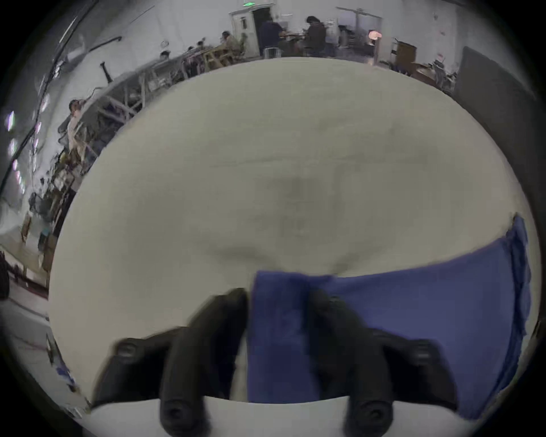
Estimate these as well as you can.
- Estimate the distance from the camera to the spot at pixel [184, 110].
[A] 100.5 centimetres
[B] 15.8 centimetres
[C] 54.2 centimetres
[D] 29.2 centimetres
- [D] 29.2 centimetres
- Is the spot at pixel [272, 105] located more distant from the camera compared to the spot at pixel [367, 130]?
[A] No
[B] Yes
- [B] Yes
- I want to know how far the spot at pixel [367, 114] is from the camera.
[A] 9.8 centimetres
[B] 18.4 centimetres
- [B] 18.4 centimetres
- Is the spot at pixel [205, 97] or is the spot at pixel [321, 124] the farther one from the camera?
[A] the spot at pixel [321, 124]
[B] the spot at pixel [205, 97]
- [B] the spot at pixel [205, 97]
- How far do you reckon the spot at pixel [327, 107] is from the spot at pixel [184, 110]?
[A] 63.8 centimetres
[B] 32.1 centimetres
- [B] 32.1 centimetres
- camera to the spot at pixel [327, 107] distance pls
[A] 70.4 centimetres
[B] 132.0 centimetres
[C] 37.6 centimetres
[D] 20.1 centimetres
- [D] 20.1 centimetres
